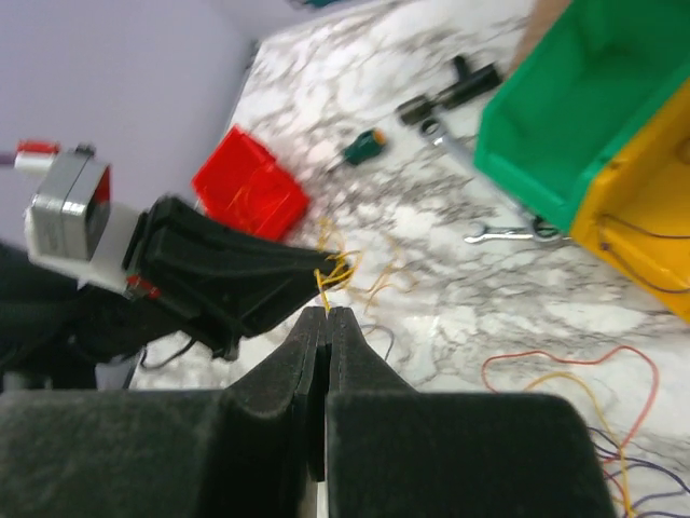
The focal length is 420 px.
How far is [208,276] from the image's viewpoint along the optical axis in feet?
0.83

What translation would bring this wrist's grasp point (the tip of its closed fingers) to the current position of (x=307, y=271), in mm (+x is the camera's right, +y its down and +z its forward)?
(-20, -13, 129)

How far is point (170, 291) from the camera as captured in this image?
0.809 feet

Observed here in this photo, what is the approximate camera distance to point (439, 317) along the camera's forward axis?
1.473ft

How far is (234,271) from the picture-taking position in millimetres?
260

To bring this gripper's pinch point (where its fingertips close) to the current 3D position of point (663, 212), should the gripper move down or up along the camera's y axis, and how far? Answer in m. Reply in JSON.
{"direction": "up", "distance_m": 0.061}

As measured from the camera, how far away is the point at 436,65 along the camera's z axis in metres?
0.56

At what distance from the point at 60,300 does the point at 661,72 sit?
50.6 cm

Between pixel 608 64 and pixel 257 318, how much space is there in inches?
15.84

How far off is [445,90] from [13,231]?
0.65 meters

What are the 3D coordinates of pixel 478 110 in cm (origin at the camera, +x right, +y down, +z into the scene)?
(15.4, -17.8, 49.9)

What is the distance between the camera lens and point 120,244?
0.24 m

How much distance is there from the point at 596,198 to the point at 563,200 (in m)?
0.04

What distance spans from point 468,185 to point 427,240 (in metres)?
0.08

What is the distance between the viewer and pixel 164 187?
0.79 m

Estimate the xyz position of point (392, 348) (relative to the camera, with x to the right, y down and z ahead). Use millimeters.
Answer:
(50, 96, 469)

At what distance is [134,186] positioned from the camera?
0.75 metres

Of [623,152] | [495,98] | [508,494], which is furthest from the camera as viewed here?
[495,98]

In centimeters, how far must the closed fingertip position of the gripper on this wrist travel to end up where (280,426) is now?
10.3

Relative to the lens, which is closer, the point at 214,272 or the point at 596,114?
the point at 214,272

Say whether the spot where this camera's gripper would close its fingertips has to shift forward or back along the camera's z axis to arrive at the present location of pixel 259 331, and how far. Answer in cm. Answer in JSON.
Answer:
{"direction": "forward", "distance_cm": 14.6}

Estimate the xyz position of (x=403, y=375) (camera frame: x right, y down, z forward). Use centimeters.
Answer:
(5.9, 12.1, 45.1)

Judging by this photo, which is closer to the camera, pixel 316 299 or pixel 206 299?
pixel 206 299

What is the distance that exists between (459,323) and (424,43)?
1.294 feet

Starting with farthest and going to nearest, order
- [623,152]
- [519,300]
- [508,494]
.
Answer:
[519,300]
[623,152]
[508,494]

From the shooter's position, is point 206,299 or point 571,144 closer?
point 206,299

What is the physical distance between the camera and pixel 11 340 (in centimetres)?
25.0
